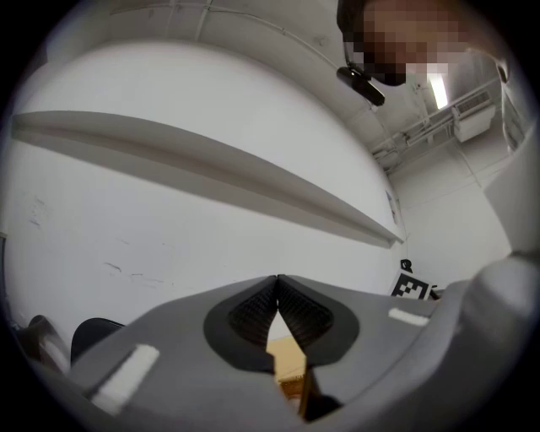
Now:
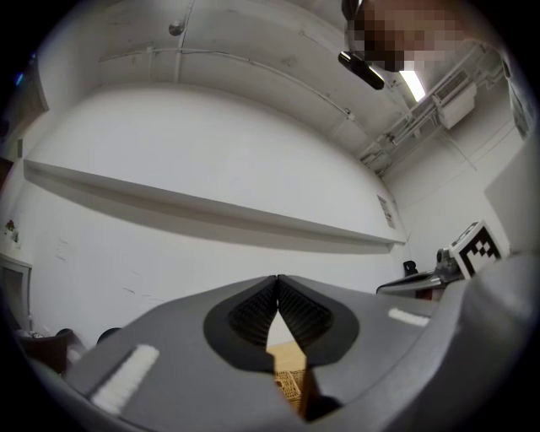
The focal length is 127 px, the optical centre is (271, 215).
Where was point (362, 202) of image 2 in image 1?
[375, 193]
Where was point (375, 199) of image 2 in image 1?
[383, 193]
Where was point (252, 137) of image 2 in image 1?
[282, 102]
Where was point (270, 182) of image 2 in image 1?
[304, 149]
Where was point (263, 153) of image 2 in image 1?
[294, 120]
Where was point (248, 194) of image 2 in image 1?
[284, 155]
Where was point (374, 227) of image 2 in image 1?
[382, 219]
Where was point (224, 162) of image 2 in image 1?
[255, 116]
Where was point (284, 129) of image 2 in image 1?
[310, 104]
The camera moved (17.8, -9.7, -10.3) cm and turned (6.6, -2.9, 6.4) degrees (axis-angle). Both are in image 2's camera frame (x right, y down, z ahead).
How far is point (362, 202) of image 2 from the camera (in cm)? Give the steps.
Same point in image 1: (375, 193)
Lens distortion: too large to triangulate
Depth: about 125.1 cm
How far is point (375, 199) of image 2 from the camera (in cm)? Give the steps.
Same point in image 1: (383, 193)
Lens distortion: too large to triangulate
Depth: about 152.2 cm
